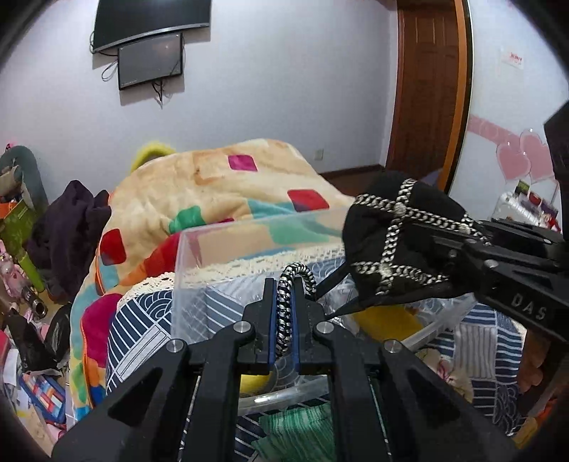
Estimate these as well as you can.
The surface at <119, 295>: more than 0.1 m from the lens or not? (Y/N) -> Y
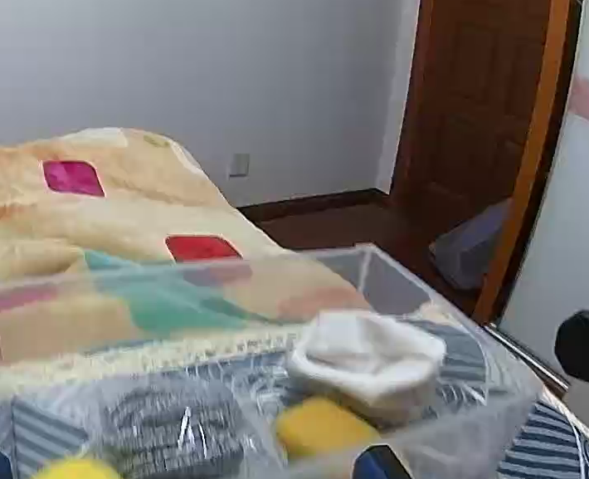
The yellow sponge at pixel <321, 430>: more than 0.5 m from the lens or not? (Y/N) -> N
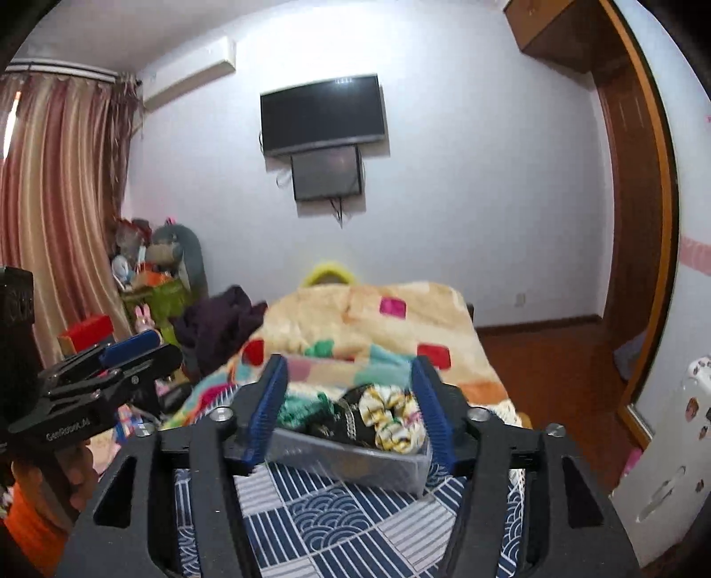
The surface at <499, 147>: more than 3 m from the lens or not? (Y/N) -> N
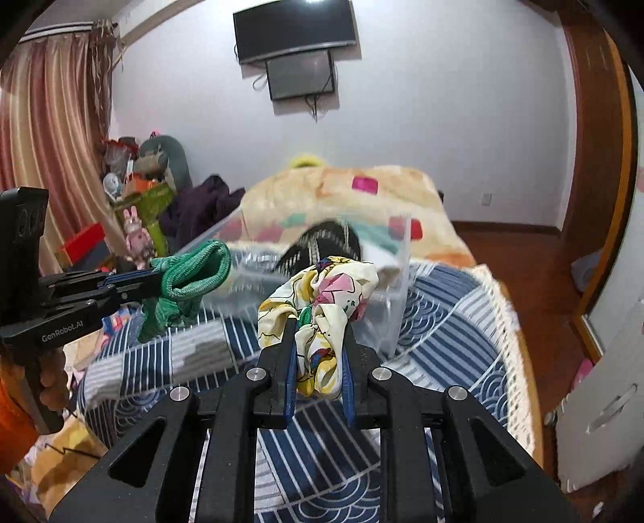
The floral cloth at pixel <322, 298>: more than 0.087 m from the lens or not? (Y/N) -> Y
